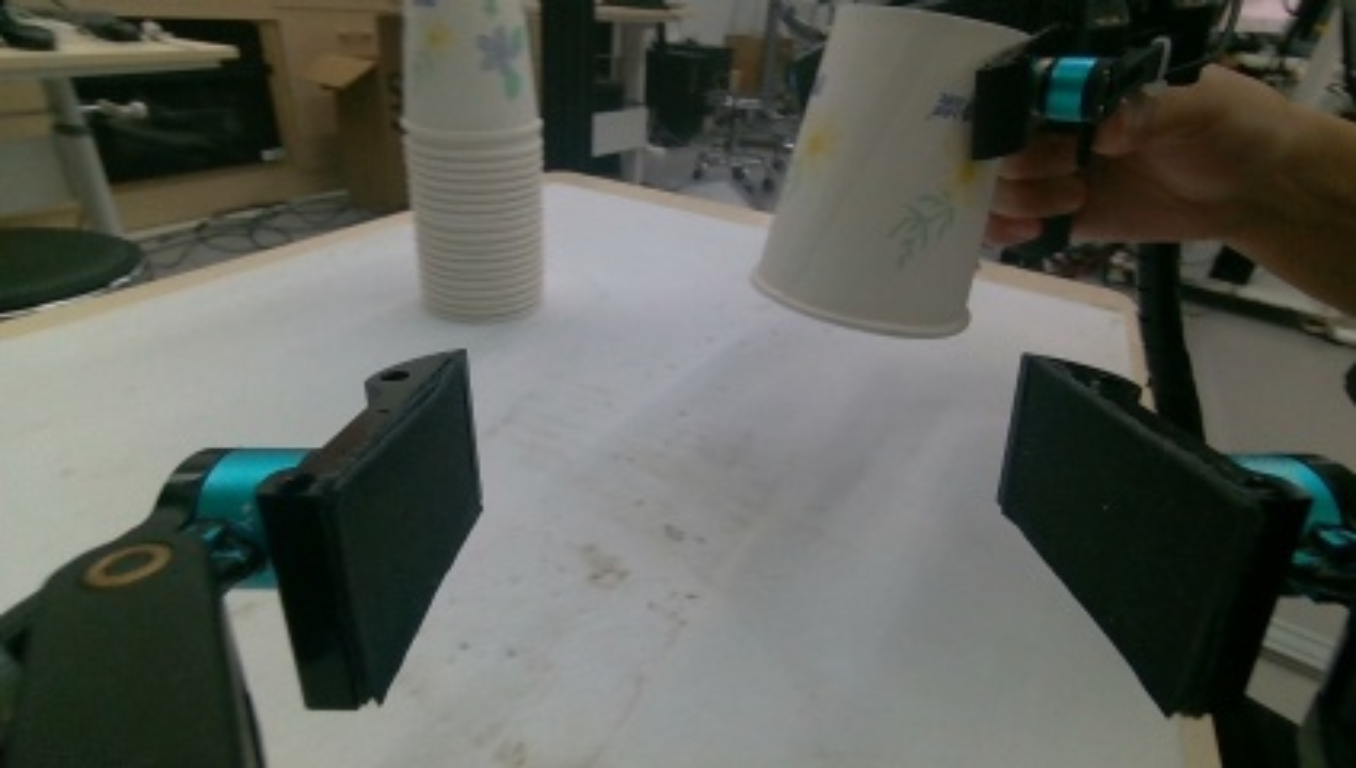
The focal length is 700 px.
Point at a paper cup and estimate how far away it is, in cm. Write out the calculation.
Location: (868, 264)
Edge pixels: (798, 150), (989, 189)
Size in pixels = √((989 - 798)² + (189 - 150)²) = 195 px
True size ≈ 5.4 cm
Depth = focal length · true size / size in pixels = 700 · 5.4 / 195 = 19.4 cm
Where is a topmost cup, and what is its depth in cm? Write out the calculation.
Location: (468, 49)
Edge pixels: (404, 65), (529, 65)
Size in pixels = 529 - 404 = 125 px
True size ≈ 6.1 cm
Depth = focal length · true size / size in pixels = 700 · 6.1 / 125 = 34.2 cm
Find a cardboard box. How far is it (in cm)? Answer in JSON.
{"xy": [356, 75], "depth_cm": 239.7}
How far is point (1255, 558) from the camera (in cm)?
6.3
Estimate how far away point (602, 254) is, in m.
0.508
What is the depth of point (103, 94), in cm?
207.5
